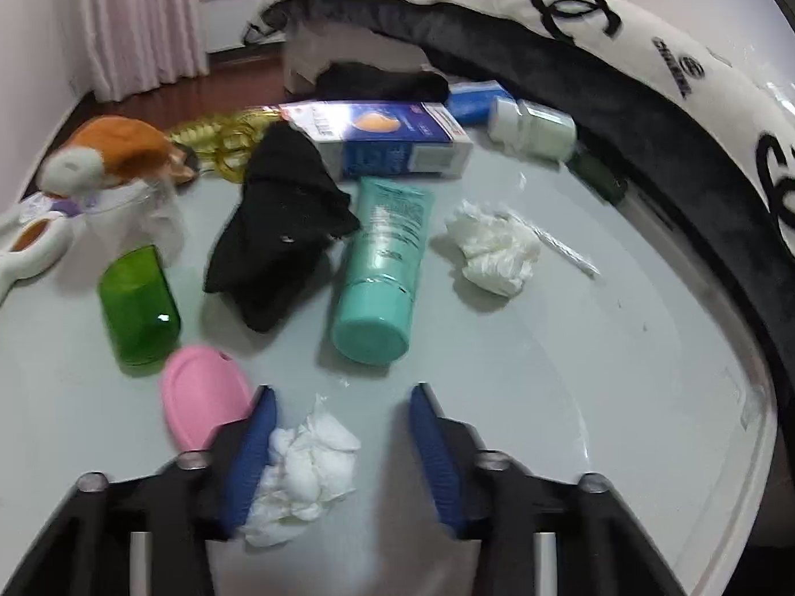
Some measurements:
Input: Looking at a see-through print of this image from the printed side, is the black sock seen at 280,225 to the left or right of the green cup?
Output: Right.
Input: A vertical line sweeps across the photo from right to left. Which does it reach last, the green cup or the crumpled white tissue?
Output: The green cup.
